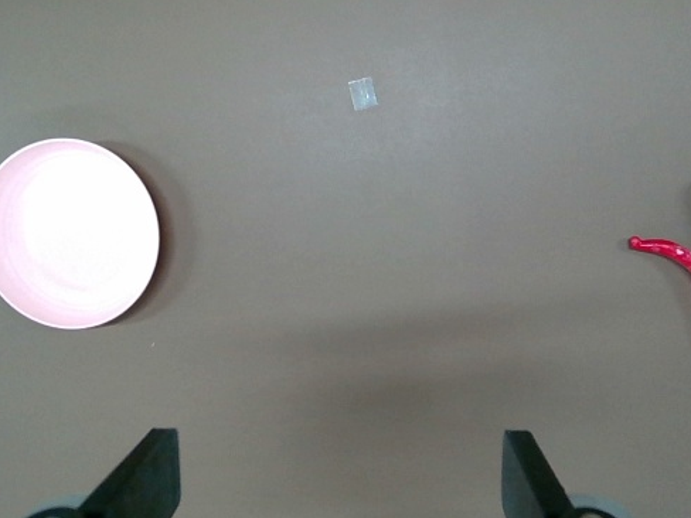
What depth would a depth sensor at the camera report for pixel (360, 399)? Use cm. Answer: 58.5 cm or so.
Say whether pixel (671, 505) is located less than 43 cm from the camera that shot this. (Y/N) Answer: N
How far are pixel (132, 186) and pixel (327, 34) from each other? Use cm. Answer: 25.2 cm or so.
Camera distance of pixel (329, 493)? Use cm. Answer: Maybe 60.3 cm.
